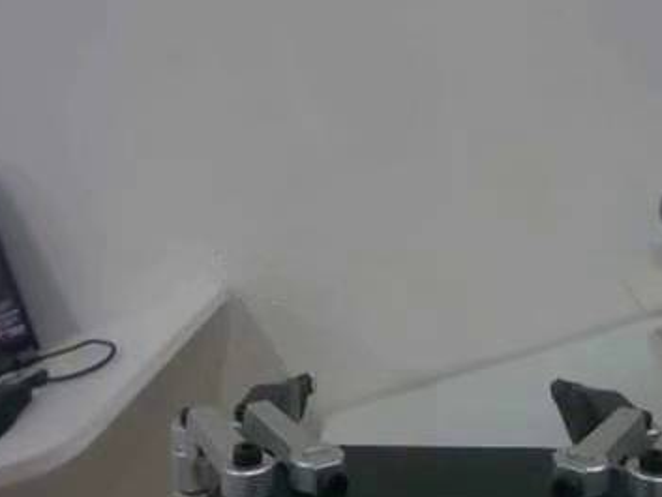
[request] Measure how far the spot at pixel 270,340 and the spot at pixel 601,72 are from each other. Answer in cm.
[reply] 50.8 cm
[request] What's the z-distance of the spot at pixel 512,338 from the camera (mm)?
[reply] 738 mm
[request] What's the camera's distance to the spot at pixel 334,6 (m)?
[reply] 0.676 m
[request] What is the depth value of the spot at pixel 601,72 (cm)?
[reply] 63.9 cm
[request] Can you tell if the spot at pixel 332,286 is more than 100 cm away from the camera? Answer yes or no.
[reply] no
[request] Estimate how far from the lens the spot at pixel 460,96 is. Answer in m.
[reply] 0.676 m
